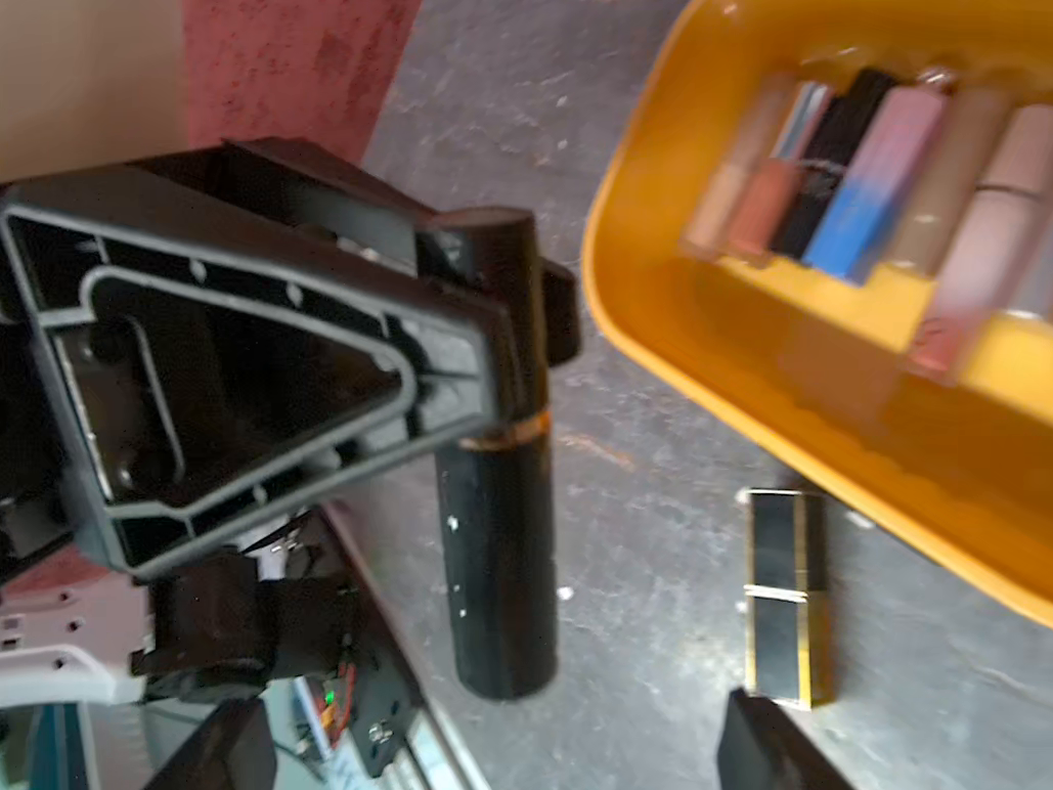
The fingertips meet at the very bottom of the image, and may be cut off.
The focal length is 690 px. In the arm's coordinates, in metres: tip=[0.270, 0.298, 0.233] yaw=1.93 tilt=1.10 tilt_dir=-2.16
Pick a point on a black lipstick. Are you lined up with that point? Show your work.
Black lipstick: pixel (496, 559)
Where the gripper would land if lowered straight down: (990, 670)
Error right in the image: about -0.008 m
Error up in the image: about 0.023 m
Image right, in the arm's axes = (cos(yaw), sin(yaw)) = (cos(1.93), sin(1.93)) = (-0.352, 0.936)
Image up, in the arm's axes = (-sin(yaw), cos(yaw)) = (-0.936, -0.352)
Move = error right * image right + error up * image up = -0.008 * (-0.352, 0.936) + 0.023 * (-0.936, -0.352) = (-0.019, -0.016) m
New position = tip + move = (0.270, 0.298) + (-0.019, -0.016) = (0.251, 0.282) m
Distance to move = sqrt((-0.019)^2 + (-0.016)^2) = 0.025 m
Lined up (within 0.02 m)? 0.025 >= 0.02, so no
